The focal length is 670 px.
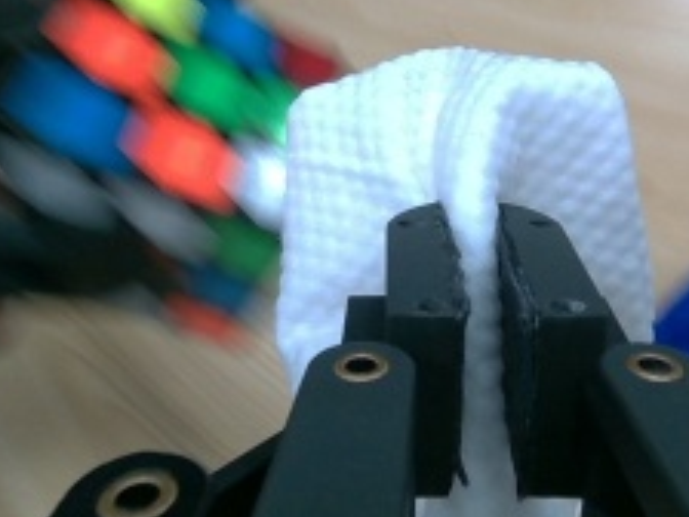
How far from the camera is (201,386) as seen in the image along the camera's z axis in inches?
11.12

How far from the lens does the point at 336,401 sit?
65 millimetres

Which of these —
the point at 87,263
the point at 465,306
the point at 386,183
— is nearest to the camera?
the point at 465,306

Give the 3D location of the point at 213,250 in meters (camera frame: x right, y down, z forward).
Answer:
(-0.027, -0.002, 0.147)

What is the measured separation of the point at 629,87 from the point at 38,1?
276 millimetres

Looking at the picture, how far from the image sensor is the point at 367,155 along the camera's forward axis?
116 millimetres

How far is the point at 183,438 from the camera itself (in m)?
0.268

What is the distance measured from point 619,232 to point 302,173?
57 mm

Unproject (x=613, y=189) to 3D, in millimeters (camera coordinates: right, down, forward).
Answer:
(46, -12, 110)

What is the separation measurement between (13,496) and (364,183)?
0.228 metres

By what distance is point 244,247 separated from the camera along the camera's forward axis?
15.0 centimetres

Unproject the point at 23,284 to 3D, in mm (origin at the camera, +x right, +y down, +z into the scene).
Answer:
(-62, 5, 138)

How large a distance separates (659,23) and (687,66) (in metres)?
0.046

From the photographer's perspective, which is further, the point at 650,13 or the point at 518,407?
the point at 650,13

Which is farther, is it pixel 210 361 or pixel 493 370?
pixel 210 361

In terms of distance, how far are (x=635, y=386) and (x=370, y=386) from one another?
26mm

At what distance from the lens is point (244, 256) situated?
15.1 centimetres

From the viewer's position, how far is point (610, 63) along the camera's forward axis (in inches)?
13.76

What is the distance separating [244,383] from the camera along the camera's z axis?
277mm

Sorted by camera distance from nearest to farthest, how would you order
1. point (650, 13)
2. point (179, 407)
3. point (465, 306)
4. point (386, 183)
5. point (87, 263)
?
point (465, 306), point (386, 183), point (87, 263), point (179, 407), point (650, 13)

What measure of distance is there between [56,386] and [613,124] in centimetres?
27.2

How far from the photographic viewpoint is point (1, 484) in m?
0.279

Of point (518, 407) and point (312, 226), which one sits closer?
point (518, 407)
